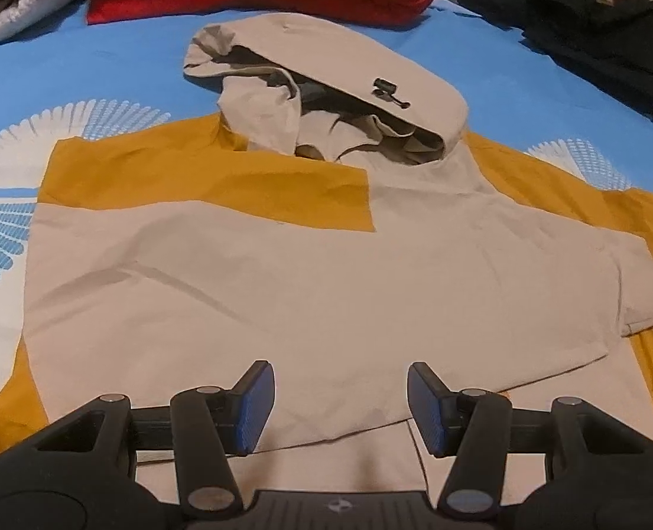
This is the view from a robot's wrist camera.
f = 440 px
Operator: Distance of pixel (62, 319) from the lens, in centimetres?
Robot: 26.6 cm
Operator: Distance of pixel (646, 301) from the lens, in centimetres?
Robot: 37.4 cm
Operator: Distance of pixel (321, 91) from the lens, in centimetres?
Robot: 43.1 cm
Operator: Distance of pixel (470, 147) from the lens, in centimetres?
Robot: 46.7 cm
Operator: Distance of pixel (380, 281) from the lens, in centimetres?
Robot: 34.3 cm
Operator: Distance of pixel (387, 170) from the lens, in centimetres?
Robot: 41.7 cm
